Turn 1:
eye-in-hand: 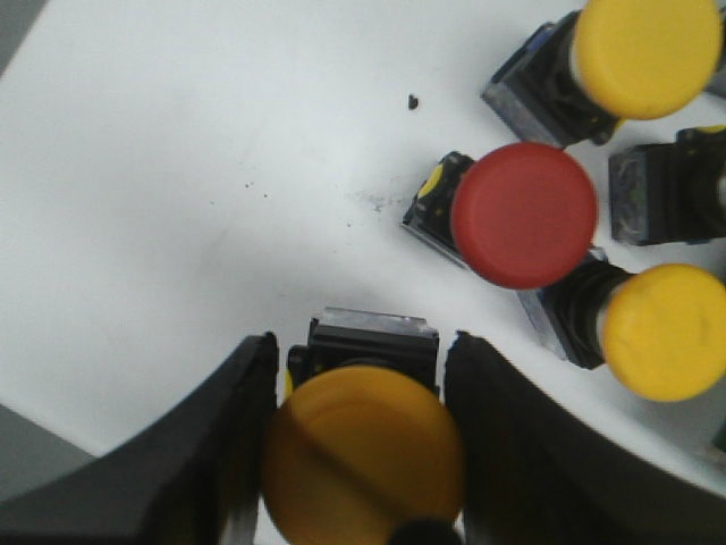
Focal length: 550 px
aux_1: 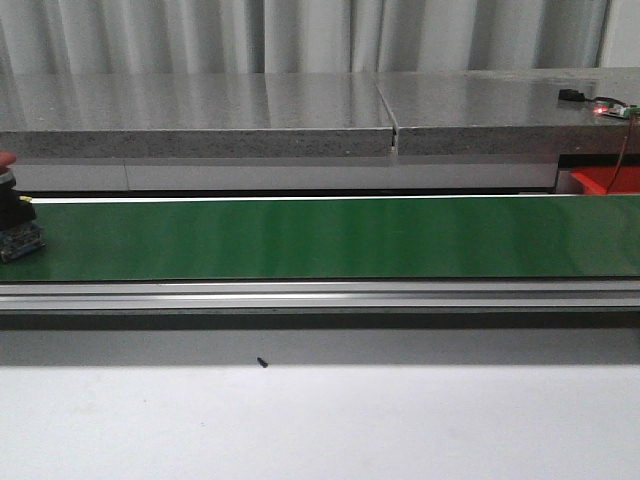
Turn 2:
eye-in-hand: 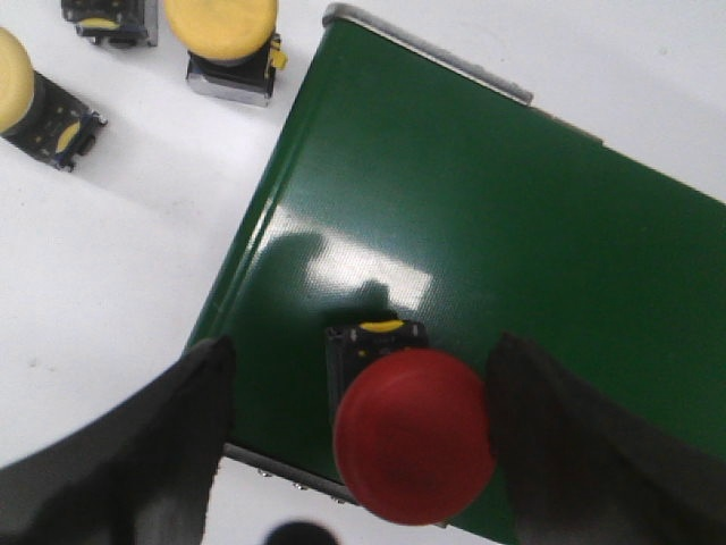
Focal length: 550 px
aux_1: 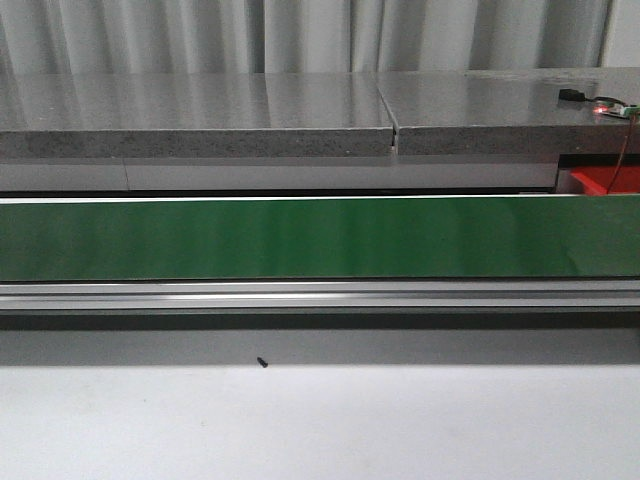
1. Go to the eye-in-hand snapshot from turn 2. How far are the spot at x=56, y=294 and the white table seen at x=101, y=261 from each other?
Measured in 3D, the distance from the spot at x=56, y=294 to the white table seen at x=101, y=261 is 2.4 cm.
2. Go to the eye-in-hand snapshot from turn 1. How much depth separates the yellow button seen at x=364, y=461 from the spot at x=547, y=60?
Behind the yellow button seen at x=364, y=461, at a greater camera distance, sits the spot at x=547, y=60, by 7.7 cm.
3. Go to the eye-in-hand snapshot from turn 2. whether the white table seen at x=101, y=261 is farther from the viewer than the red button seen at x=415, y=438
yes
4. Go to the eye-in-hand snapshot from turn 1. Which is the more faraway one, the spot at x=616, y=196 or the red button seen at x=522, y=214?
As for the spot at x=616, y=196 and the red button seen at x=522, y=214, the farther away is the spot at x=616, y=196.
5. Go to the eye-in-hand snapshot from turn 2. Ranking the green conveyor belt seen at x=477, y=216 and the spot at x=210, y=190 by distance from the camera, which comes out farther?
Looking at the green conveyor belt seen at x=477, y=216 and the spot at x=210, y=190, the one further back is the spot at x=210, y=190.
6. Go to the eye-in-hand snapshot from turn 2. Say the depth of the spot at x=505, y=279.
The depth of the spot at x=505, y=279 is 20.6 cm.
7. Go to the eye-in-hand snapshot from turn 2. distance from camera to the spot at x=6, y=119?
In camera coordinates, the spot at x=6, y=119 has a depth of 18.1 cm.
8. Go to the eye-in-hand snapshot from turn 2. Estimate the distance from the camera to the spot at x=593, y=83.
Measured from the camera, the spot at x=593, y=83 is 28.6 cm away.
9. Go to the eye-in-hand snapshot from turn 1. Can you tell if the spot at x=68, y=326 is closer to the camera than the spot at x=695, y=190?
no
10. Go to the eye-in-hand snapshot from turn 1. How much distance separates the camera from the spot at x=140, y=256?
Looking through the camera, the spot at x=140, y=256 is about 20.8 cm away.
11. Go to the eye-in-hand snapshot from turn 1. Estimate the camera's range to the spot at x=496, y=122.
The depth of the spot at x=496, y=122 is 21.8 cm.
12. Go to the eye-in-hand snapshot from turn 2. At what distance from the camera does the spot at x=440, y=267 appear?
The distance from the camera to the spot at x=440, y=267 comes out to 20.3 cm.
